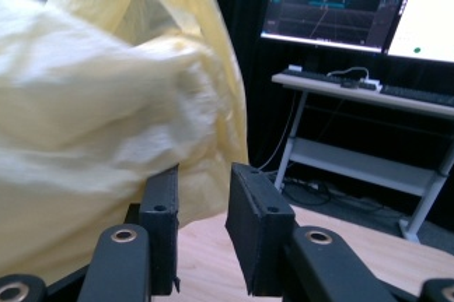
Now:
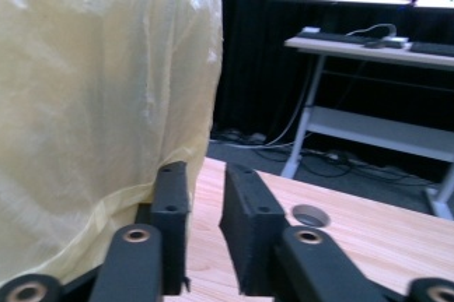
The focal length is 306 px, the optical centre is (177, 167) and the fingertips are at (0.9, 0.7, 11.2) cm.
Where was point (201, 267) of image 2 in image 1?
[188, 266]
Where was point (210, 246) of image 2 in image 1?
[197, 249]
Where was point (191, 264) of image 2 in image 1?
[180, 264]
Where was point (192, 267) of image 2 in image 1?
[181, 267]
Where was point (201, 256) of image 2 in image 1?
[188, 258]
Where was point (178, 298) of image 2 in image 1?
[167, 299]
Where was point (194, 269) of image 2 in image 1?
[182, 268]
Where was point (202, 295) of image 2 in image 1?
[190, 298]
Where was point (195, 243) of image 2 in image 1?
[183, 246]
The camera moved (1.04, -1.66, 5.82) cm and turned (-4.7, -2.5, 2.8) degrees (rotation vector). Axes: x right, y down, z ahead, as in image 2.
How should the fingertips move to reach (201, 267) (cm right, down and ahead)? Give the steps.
Same point in image 1: (188, 266)
Lens distortion: small
Without the rotation = (188, 266) rotated by (4.7, 2.5, -2.8) degrees = (205, 238)
Shift in y = 238 - 267 = -29 px
Pixels from centre = 238 - 167 = 71 px
Depth = (focal length * move down - pixels from centre * move ahead) / shift = (306 * (-1.66) - 71 * 5.82) / (-29) = (-507.96 - 413.22) / (-29) = -921.18 / (-29) = 31.8 cm
Right of the camera = (x - centre x) * depth / focal length = (201 - 177) * 31.8 / 306 = 2.5 cm
Down from the camera = (y - centre y) * depth / focal length = (267 - 167) * 31.8 / 306 = 10.4 cm
Offset = (right, down, depth) - fingertips = (2.5, 10.4, 31.8) - (0.9, 0.7, 11.2) = (1.6, 9.7, 20.6) cm
Would closing now pinch that exact spot? no
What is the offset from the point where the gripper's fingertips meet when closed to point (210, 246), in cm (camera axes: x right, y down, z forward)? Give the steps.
Same point in image 1: (197, 249)
Lens distortion: small
Without the rotation = (197, 249) rotated by (4.7, 2.5, -2.8) degrees = (213, 222)
Shift in y = 222 - 246 = -24 px
Pixels from centre = 222 - 167 = 55 px
Depth = (focal length * move down - pixels from centre * move ahead) / shift = (306 * (-1.66) - 55 * 5.82) / (-24) = (-507.96 - 320.1) / (-24) = -828.06 / (-24) = 34.5 cm
Right of the camera = (x - centre x) * depth / focal length = (210 - 177) * 34.5 / 306 = 3.7 cm
Down from the camera = (y - centre y) * depth / focal length = (246 - 167) * 34.5 / 306 = 8.9 cm
Offset = (right, down, depth) - fingertips = (3.7, 8.9, 34.5) - (0.9, 0.7, 11.2) = (2.8, 8.2, 23.3) cm
Would closing now pinch that exact spot? no
